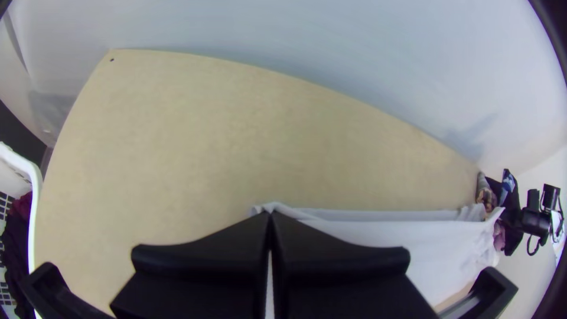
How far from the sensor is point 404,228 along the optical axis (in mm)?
247

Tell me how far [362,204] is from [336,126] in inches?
4.50

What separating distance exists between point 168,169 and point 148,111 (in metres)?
0.081

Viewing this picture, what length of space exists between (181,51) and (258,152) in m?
0.203

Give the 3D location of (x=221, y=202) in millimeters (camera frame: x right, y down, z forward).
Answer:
(-48, 39, 198)

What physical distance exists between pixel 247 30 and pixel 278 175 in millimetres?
197

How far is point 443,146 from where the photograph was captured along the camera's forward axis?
0.374 m

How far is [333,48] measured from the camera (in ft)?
0.833

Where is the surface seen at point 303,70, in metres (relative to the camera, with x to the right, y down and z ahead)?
(0.054, -0.148, 0.296)

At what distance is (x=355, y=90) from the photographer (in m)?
0.326

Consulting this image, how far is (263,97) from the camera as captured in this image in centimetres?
25.6

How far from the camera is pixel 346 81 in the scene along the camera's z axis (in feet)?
1.014

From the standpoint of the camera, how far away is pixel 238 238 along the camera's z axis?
6.3cm

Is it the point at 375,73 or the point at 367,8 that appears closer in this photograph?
the point at 367,8

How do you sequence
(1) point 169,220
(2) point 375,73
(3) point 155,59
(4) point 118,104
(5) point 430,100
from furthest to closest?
(5) point 430,100, (2) point 375,73, (3) point 155,59, (4) point 118,104, (1) point 169,220

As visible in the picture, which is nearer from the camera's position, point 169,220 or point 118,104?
point 169,220

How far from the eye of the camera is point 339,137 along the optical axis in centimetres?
26.9

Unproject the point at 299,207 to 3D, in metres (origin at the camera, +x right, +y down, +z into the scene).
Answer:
(0.033, 0.048, 0.218)

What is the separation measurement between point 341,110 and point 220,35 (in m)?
0.209

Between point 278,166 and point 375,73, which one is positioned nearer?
point 278,166

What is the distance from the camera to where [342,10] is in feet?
0.631

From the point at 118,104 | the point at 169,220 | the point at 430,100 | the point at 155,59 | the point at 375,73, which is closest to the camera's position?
the point at 169,220

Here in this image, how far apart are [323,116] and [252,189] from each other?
14.6cm
